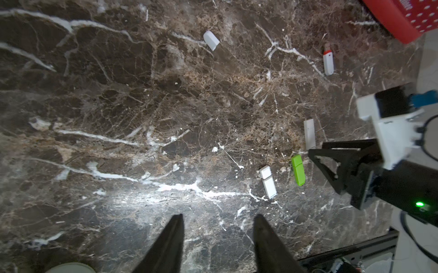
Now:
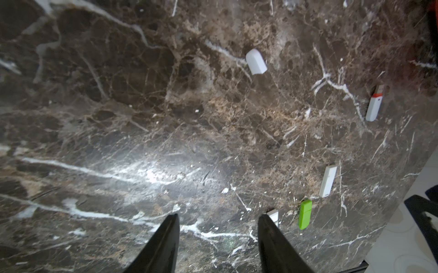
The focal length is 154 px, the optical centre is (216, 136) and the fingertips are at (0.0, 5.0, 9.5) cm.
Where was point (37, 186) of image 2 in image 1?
[68, 152]
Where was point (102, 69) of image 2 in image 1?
[106, 62]
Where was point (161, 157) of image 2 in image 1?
[155, 123]
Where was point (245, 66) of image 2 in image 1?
[205, 45]
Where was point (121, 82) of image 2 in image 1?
[118, 69]
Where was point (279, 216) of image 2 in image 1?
[273, 173]
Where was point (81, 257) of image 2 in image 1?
[104, 217]
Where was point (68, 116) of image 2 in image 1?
[86, 97]
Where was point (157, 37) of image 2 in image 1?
[138, 36]
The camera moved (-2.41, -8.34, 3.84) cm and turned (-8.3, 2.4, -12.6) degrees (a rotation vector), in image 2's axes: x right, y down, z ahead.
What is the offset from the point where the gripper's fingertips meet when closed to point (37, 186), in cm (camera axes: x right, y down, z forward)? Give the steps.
Same point in image 1: (68, 152)
Lens distortion: small
With the camera's turn undone = (68, 152) rotated by (8.3, -2.4, 12.6) degrees = (56, 95)
Disparity in y = 95 - 186 = -91 px
Pixels from centre = 95 - 136 = -41 px
Depth = (focal length * move down - pixels from centre * move ahead) / disparity = (154 * (-8.34) - (-41) * 3.84) / (-91) = (-1284.36 - (-157.44)) / (-91) = -1126.92 / (-91) = 12.4 cm
Right of the camera: about -14.6 cm
Down from the camera: about 3.8 cm
Offset = (right, down, depth) - fingertips = (-14.6, 3.8, 12.4) - (0.0, 5.0, 9.5) = (-14.6, -1.2, 2.9) cm
Is that point where the fingertips would close? no
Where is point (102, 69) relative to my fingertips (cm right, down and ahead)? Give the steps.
Same point in image 1: (106, 62)
Lens distortion: small
With the camera's turn undone = (106, 62) rotated by (8.3, -2.4, 12.6) degrees = (108, 2)
Disparity in y = 2 - 69 = -67 px
Pixels from centre = 2 - 136 = -134 px
Depth = (focal length * move down - pixels from centre * move ahead) / disparity = (154 * (-8.34) - (-134) * 3.84) / (-67) = (-1284.36 - (-514.56)) / (-67) = -769.8 / (-67) = 11.5 cm
Right of the camera: about -8.6 cm
Down from the camera: about -4.7 cm
Offset = (right, down, depth) - fingertips = (-8.6, -4.7, 11.5) - (0.0, 5.0, 9.5) = (-8.6, -9.7, 2.0) cm
Is that point where the fingertips would close? no
